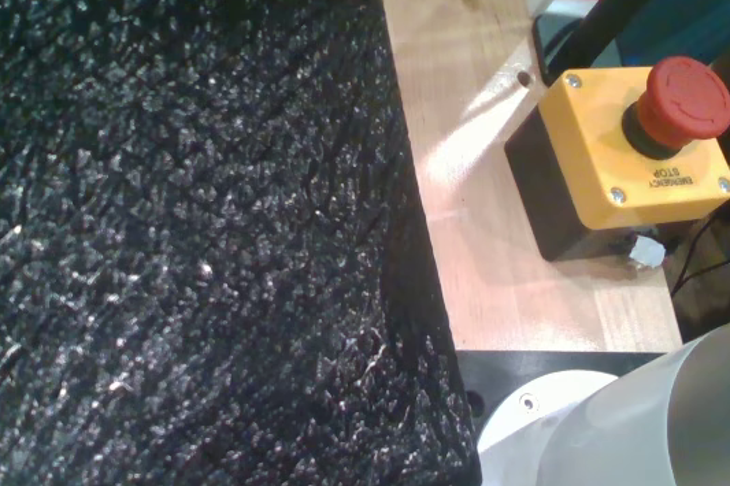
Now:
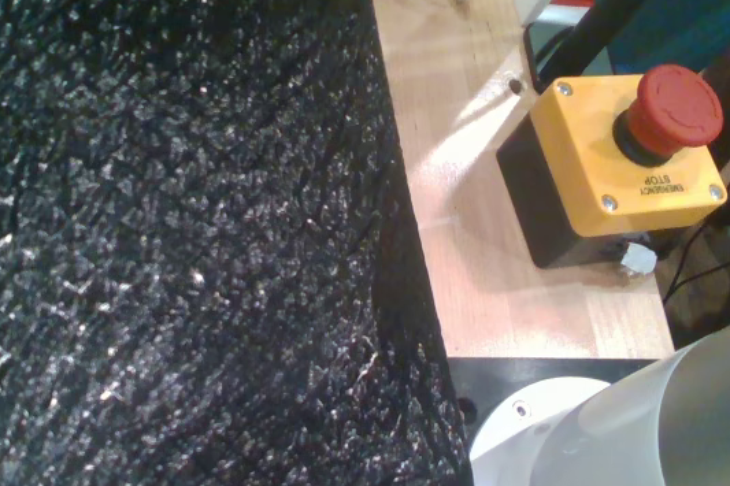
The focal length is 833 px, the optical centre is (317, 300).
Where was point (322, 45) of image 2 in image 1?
[331, 37]
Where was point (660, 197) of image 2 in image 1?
[669, 190]
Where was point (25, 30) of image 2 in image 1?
[33, 21]
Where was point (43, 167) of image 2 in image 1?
[51, 158]
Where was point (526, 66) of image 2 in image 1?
[535, 58]
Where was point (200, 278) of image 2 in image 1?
[208, 269]
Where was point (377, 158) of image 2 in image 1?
[385, 150]
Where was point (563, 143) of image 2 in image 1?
[572, 135]
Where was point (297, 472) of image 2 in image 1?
[306, 464]
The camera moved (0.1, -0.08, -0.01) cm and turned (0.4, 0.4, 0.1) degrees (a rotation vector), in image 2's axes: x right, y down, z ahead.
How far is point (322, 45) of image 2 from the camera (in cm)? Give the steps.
Match in image 1: (331, 37)
Lens distortion: small
With the camera's turn undone = (331, 37) rotated by (-0.4, -0.4, -0.1) degrees = (325, 43)
Parallax in x = 325 - 322 = 3 px, too small to triangulate
Estimated depth: about 30.9 cm
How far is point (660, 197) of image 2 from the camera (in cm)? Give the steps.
Match in image 1: (669, 190)
Lens distortion: small
With the camera's turn undone = (669, 190) rotated by (-0.4, -0.4, -0.1) degrees = (662, 196)
Parallax in x = 662 - 660 = 2 px, too small to triangulate
Estimated depth: about 35.8 cm
